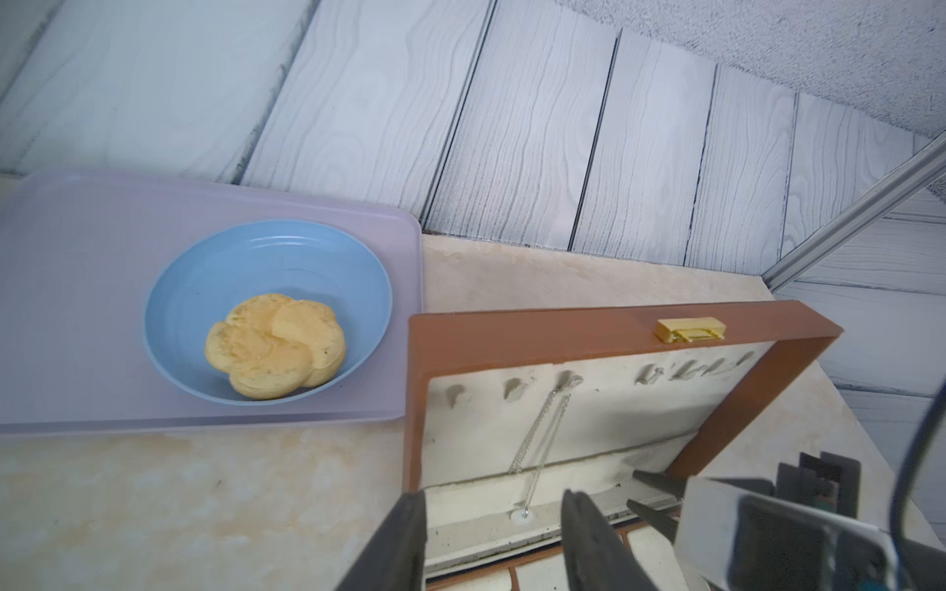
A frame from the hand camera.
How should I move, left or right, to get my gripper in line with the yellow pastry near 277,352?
Should be left.
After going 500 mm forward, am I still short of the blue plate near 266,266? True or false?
False
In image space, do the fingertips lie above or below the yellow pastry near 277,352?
The fingertips appear below the yellow pastry near 277,352 in the photo.
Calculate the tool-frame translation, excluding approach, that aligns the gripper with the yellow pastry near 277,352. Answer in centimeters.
It's 16.4 cm left and 5.7 cm down in the gripper's frame.
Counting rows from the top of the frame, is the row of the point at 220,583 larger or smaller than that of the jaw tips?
The row number is larger for the point at 220,583.
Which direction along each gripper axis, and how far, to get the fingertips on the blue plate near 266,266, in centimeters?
The fingertips will meet the blue plate near 266,266 after a gripper-frame move of 21.7 cm left, 2.3 cm down and 25.2 cm forward.
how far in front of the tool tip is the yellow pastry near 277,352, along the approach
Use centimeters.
Roughly 15.8 cm ahead of the tips.
